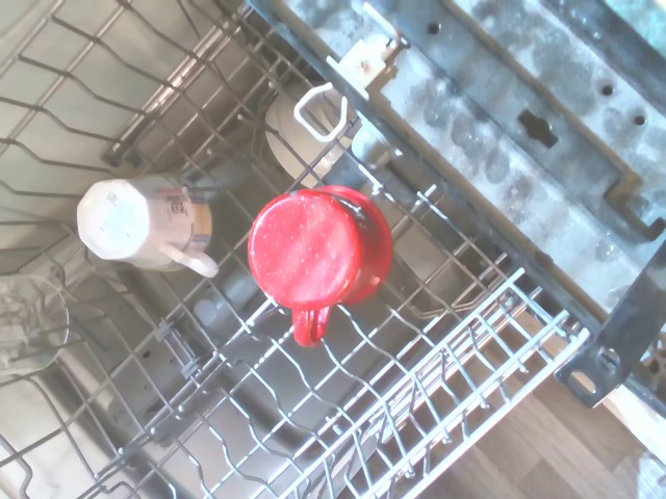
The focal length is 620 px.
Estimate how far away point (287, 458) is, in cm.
53.7
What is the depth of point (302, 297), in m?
0.411
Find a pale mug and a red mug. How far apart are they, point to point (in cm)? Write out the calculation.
Pale mug: at (131, 222), depth ~ 45.6 cm
Red mug: at (317, 257), depth ~ 40.3 cm
Gap in the image plane ~ 13.9 cm
Depth gap = 45.6 - 40.3 = 5.3 cm
Straight-line distance = sqrt(gap in the image plane**2 + depth gap**2) = sqrt(13.9**2 + 5.3**2) = 14.9 cm
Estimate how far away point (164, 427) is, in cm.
56.1
